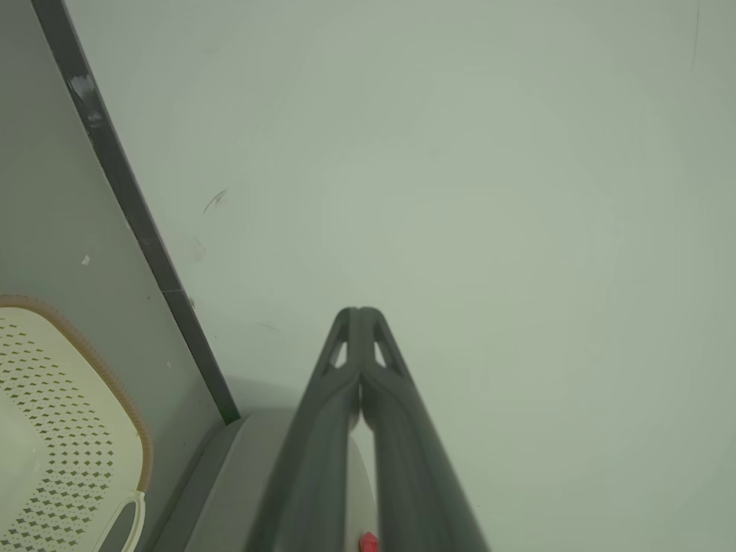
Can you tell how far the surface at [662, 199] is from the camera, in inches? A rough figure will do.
The surface at [662, 199] sits about 19 in away.

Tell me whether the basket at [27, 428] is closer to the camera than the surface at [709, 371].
yes

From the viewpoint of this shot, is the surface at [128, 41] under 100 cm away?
yes

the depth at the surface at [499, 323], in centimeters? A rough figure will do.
Close to 63 cm.

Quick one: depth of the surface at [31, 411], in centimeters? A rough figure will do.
It's about 41 cm away.

